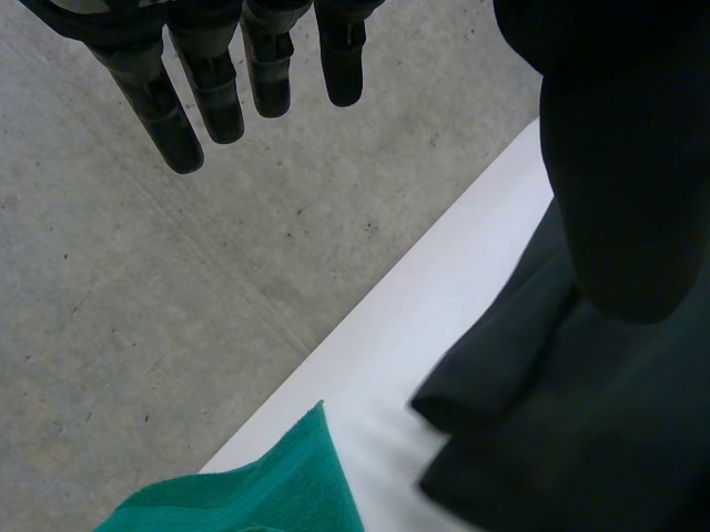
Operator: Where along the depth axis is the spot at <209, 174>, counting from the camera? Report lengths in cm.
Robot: Its depth is about 61.4 centimetres.
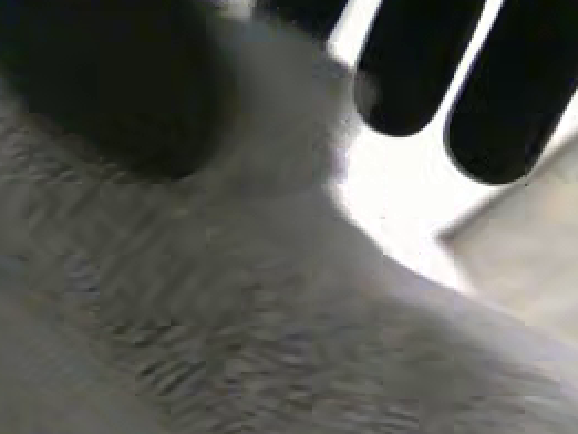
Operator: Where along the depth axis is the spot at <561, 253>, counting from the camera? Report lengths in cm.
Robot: Its depth is about 77.4 centimetres.
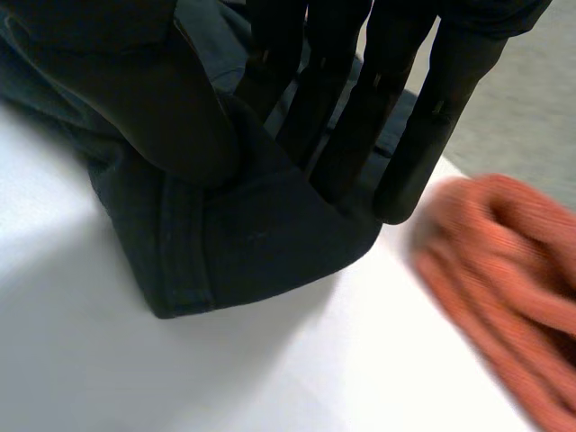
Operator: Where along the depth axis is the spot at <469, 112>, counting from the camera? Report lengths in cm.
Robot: Its depth is about 55.0 centimetres.
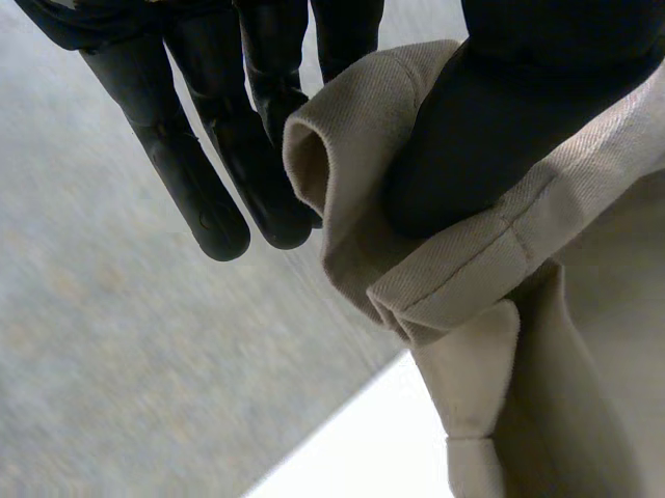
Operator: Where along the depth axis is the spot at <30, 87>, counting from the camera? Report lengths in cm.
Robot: Its depth is about 59.5 centimetres.
